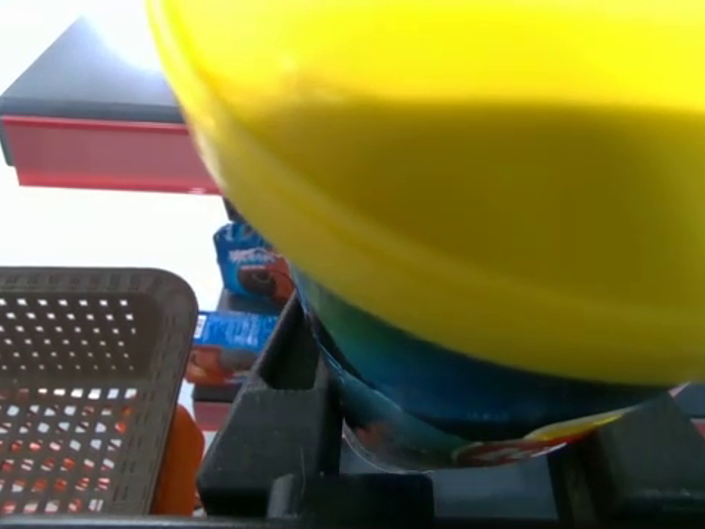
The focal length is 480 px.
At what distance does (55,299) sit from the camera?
278 millimetres

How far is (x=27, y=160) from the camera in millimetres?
282

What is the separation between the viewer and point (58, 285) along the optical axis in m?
0.28

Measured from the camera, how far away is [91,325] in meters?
0.29

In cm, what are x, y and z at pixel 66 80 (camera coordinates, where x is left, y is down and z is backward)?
(16.1, -10.4, -28.9)

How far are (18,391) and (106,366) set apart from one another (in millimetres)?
57

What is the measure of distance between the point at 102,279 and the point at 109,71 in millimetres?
122

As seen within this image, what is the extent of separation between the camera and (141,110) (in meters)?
0.27

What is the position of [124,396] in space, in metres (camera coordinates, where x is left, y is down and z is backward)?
(0.141, 0.082, -0.312)

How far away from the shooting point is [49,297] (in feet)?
0.91

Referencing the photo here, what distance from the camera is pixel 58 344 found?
294 mm

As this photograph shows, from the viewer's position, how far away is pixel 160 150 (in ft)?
0.91

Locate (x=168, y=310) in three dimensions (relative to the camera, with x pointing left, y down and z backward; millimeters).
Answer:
(100, 26, -276)

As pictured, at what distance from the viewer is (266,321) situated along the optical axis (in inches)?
21.80
